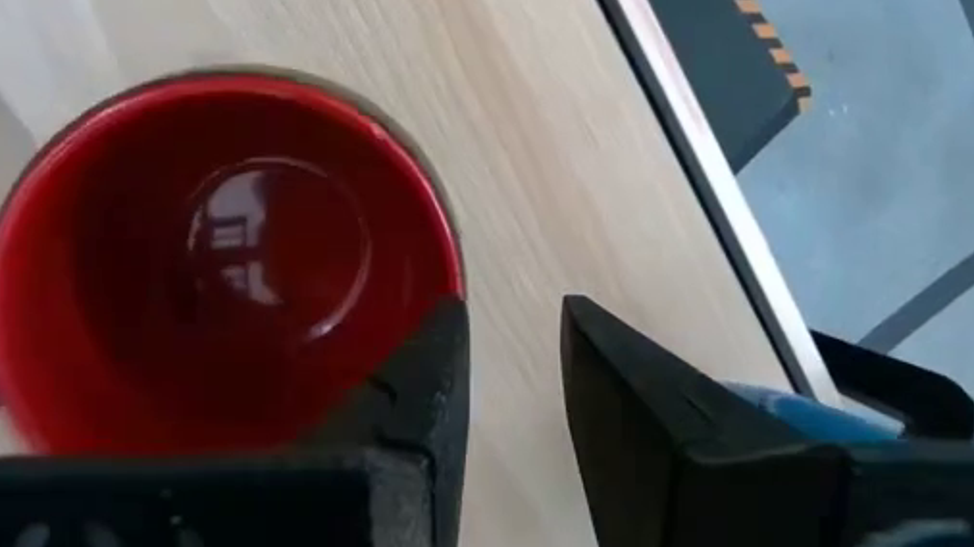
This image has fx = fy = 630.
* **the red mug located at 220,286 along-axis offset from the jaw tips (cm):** 6.7
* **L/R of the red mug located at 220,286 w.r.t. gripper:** left
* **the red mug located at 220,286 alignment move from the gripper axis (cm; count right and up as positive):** [-8.1, -2.7]
